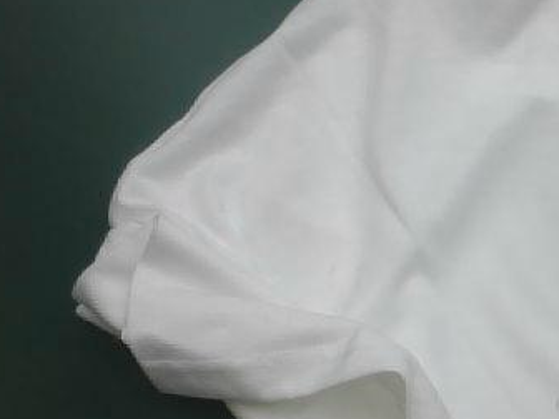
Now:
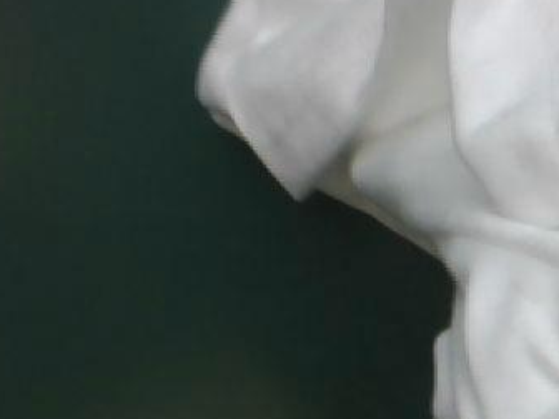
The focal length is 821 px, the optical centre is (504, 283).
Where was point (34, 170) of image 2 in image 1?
out of view
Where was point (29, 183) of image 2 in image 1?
out of view
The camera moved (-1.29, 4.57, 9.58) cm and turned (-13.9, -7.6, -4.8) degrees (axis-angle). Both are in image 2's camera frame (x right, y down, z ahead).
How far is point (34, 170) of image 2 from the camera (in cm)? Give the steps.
Match in image 1: out of view, so can't triangulate
Depth ≈ 27.5 cm
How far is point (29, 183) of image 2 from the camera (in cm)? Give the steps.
Match in image 1: out of view, so can't triangulate
Depth ≈ 27.5 cm
